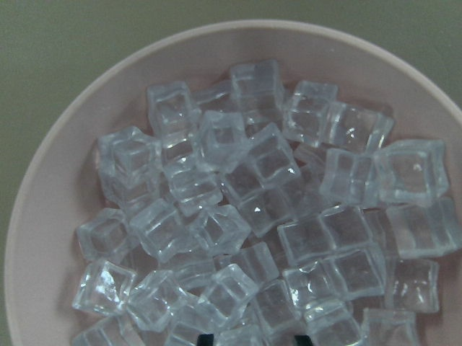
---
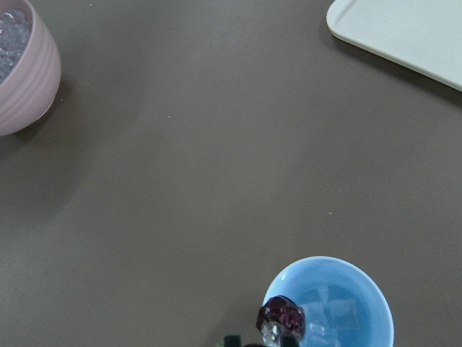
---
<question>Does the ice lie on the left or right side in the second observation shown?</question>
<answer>Right.</answer>
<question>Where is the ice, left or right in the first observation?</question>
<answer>Left.</answer>
